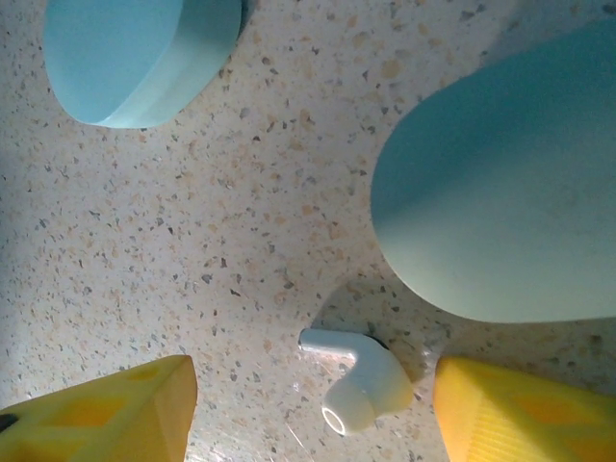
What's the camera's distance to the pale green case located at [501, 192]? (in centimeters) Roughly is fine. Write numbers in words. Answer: Six centimetres.
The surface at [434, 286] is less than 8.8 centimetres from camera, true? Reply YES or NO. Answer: YES.
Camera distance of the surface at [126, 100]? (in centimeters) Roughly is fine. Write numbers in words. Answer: Nine centimetres.
